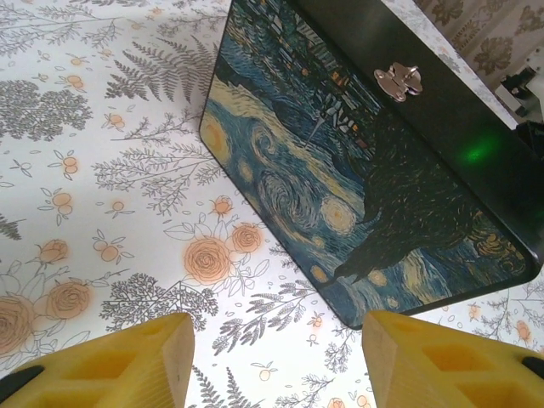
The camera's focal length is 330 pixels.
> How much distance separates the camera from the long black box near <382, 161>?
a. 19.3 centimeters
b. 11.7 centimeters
a. 19.3 centimeters
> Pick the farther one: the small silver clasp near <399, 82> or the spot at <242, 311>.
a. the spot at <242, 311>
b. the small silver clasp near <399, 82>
a. the spot at <242, 311>
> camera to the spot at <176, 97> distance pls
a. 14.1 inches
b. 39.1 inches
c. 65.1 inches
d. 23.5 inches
a. 14.1 inches
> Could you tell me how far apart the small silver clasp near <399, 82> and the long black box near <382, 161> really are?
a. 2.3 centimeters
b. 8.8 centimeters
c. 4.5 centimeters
c. 4.5 centimeters
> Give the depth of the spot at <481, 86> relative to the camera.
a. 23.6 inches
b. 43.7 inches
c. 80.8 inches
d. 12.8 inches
a. 23.6 inches
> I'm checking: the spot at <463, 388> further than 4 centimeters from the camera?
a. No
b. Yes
b. Yes
